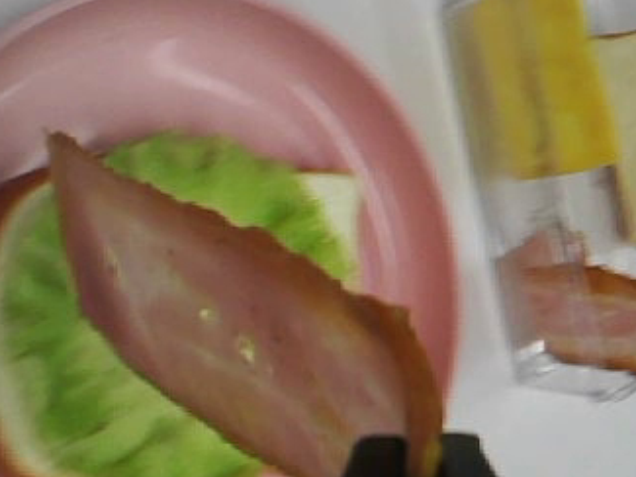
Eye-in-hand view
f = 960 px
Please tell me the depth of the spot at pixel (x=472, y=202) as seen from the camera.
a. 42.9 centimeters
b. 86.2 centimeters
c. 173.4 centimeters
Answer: a.
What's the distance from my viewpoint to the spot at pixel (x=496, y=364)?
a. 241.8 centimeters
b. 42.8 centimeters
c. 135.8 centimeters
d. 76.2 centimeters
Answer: b.
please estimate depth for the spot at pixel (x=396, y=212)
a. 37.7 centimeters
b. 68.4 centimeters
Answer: a.
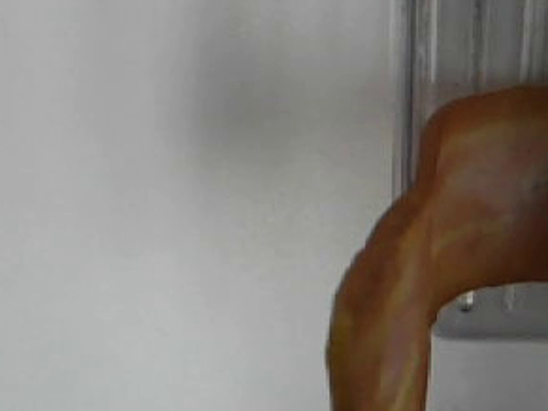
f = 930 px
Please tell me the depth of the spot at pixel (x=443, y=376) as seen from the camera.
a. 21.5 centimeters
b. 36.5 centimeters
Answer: a.
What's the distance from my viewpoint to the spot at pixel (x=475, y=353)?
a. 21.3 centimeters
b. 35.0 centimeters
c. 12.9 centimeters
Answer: a.
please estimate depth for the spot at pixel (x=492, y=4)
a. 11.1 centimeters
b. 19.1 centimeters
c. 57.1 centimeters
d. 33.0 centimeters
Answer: b.
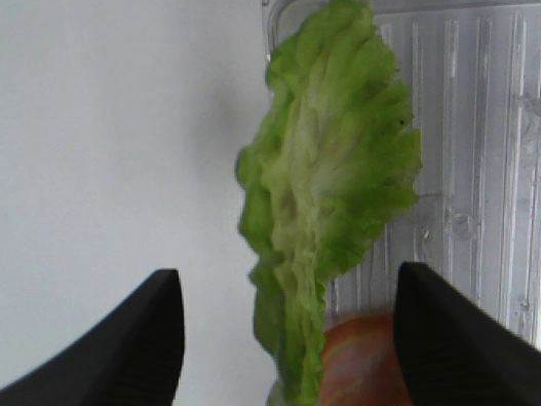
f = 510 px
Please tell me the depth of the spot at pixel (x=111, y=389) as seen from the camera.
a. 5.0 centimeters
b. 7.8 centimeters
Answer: b.
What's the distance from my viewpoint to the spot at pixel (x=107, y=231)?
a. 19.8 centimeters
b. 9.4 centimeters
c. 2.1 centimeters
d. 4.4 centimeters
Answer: a.
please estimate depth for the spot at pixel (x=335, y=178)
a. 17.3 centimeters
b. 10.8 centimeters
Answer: a.
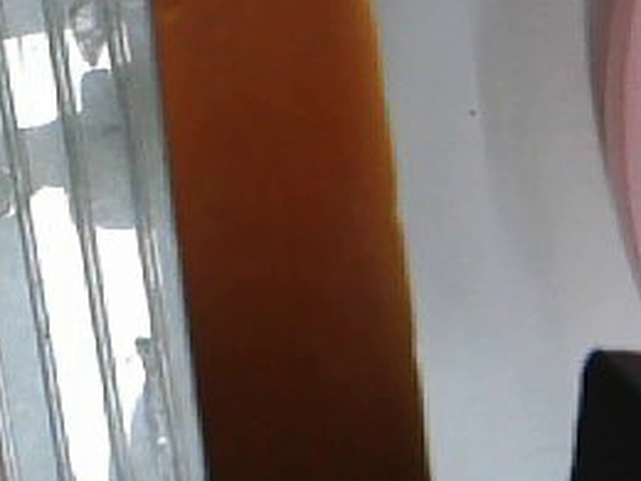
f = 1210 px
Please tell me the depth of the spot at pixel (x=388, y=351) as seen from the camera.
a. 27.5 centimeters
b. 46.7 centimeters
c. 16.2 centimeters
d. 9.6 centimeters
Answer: d.
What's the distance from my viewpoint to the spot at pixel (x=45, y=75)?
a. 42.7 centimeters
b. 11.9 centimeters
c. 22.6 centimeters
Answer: c.
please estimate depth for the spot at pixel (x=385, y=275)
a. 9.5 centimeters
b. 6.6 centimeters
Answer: a.
